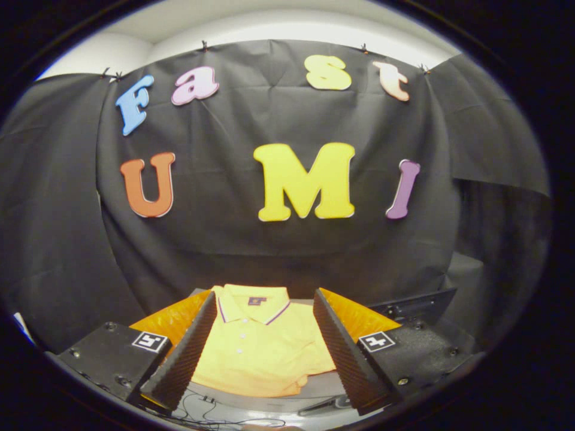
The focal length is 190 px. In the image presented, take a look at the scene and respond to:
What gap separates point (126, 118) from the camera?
541mm

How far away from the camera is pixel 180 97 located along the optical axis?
1.819ft

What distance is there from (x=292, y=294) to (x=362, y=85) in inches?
43.06

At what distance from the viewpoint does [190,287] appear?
77.0 cm

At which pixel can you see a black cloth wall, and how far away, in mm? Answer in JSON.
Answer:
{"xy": [263, 251], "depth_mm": 740}

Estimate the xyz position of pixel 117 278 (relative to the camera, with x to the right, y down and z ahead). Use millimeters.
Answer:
(-831, 359, 617)

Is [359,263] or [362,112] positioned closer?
[362,112]

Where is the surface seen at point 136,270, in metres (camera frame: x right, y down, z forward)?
(-0.765, 0.326, 0.727)

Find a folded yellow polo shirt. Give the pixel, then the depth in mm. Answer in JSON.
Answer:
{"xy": [260, 347], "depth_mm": 254}

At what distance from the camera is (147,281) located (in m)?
0.747

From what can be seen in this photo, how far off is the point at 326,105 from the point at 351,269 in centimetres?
78.1

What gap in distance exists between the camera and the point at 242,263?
2.452 ft

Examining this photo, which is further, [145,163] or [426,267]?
[426,267]

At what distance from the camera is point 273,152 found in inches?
24.75

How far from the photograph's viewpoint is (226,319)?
325 mm

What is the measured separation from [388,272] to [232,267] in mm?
738

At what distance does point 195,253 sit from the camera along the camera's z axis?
2.385 ft

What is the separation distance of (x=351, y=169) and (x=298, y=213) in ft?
0.887

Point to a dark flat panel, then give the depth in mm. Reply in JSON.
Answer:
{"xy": [413, 305], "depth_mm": 775}

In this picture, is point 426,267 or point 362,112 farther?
point 426,267
